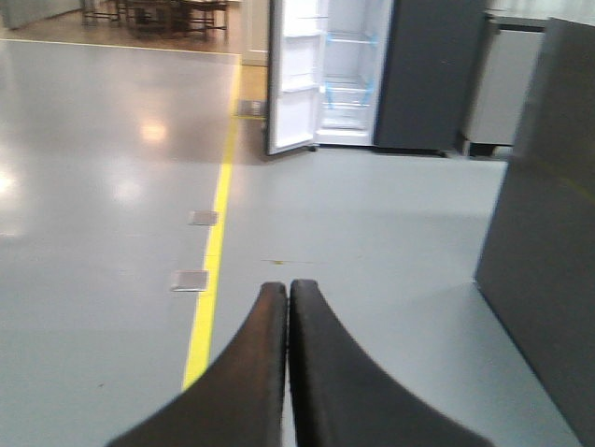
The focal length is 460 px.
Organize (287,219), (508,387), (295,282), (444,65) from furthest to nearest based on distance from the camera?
(444,65), (287,219), (508,387), (295,282)

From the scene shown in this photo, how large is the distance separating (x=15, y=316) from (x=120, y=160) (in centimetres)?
122.5

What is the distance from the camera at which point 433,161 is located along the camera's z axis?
8.976 feet

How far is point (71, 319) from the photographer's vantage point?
4.577 feet

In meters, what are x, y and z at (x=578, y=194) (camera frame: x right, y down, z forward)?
(0.701, -0.072, 1.177)

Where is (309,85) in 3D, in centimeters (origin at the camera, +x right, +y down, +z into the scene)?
(6.5, -74.5, 247.1)

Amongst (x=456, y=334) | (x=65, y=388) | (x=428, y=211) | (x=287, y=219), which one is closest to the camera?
(x=65, y=388)

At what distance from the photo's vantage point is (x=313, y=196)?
7.291 feet

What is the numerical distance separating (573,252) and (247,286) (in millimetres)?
964

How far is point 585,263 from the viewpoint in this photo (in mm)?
1160

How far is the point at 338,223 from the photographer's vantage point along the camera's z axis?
2007 mm

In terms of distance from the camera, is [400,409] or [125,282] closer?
[400,409]

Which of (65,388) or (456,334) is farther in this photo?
(456,334)

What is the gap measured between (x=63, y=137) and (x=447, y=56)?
2.232 metres

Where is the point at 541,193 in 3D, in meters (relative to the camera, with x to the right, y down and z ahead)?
(0.685, -0.086, 1.325)

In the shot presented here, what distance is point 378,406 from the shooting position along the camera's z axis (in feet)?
0.224

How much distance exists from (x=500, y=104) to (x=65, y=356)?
2.533 meters

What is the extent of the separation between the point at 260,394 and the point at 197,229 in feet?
6.106

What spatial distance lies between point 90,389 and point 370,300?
2.872 ft

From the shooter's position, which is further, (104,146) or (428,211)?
(104,146)

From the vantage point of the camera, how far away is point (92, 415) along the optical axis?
1126 millimetres

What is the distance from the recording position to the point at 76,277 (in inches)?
61.73

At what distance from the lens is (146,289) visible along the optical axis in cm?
154.0
